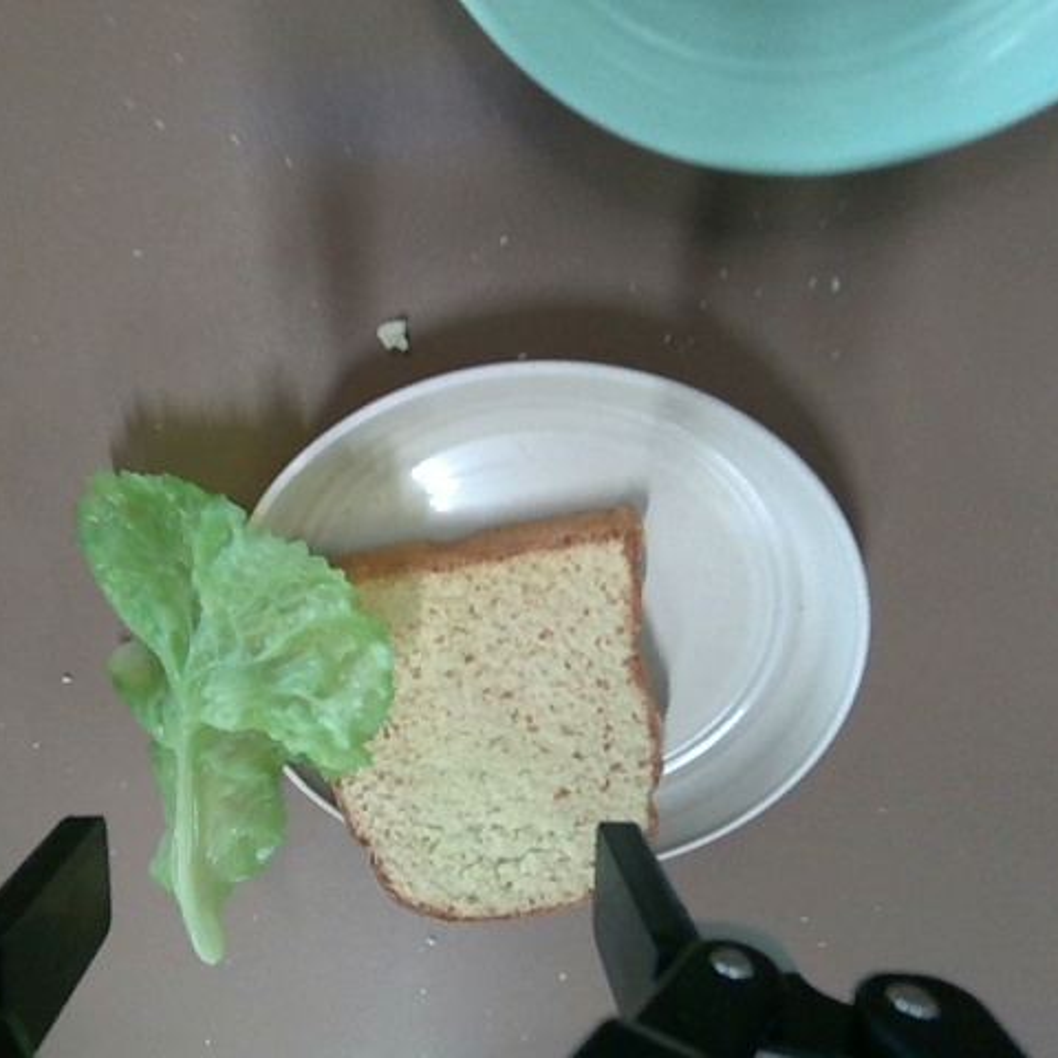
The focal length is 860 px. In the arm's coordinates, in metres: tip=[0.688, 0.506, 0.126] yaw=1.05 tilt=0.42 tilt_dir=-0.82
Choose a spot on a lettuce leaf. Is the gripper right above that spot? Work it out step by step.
Lettuce leaf: pixel (252, 666)
Where the gripper would land: (425, 547)
Error right in the image: about -0.047 m
Error up in the image: about -0.025 m
Image right, in the arm's axes = (cos(yaw), sin(yaw)) = (cos(1.05), sin(1.05)) = (0.498, 0.867)
Image up, in the arm's axes = (-sin(yaw), cos(yaw)) = (-0.867, 0.498)
Move = error right * image right + error up * image up = -0.047 * (0.498, 0.867) + (-0.025) * (-0.867, 0.498) = (-0.002, -0.053) m
New position = tip + move = (0.688, 0.506) + (-0.002, -0.053) = (0.686, 0.453) m
Length of the move = sqrt((-0.002)^2 + (-0.053)^2) = 0.053 m
Lined up (within 0.02 m)? 0.053 >= 0.02, so no
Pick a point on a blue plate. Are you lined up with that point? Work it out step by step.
Blue plate: pixel (752, 87)
Where the gripper would land: (425, 547)
Error right in the image: about 0.076 m
Error up in the image: about 0.125 m
Image right, in the arm's axes = (cos(yaw), sin(yaw)) = (cos(1.05), sin(1.05)) = (0.498, 0.867)
Image up, in the arm's axes = (-sin(yaw), cos(yaw)) = (-0.867, 0.498)
Move = error right * image right + error up * image up = 0.076 * (0.498, 0.867) + 0.125 * (-0.867, 0.498) = (-0.071, 0.128) m
New position = tip + move = (0.688, 0.506) + (-0.071, 0.128) = (0.617, 0.634) m
Length of the move = sqrt((-0.071)^2 + 0.128^2) = 0.146 m
Lined up (within 0.02 m)? 0.146 >= 0.02, so no
